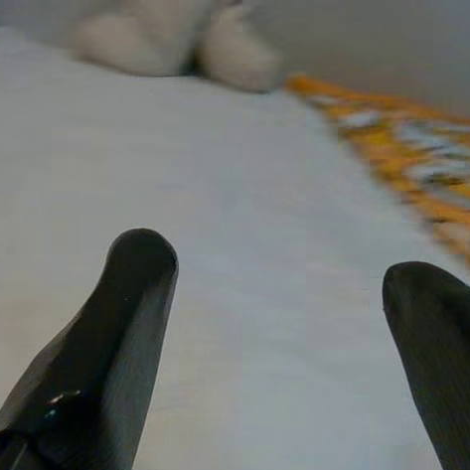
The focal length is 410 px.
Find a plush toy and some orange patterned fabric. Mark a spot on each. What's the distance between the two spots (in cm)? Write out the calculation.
Plush toy: pixel (148, 37), depth: about 87.0 cm
Orange patterned fabric: pixel (435, 169), depth: about 72.5 cm
Difference across the image: about 63.5 cm
Depth difference = 87.0 - 72.5 = 14.5 cm
Straight-line distance = sqrt(difference across the image^2 + depth difference^2) = sqrt(63.5^2 + 14.5^2) = 65.1 cm
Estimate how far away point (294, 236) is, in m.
0.427
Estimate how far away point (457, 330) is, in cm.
7.3
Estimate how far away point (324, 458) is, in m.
0.221
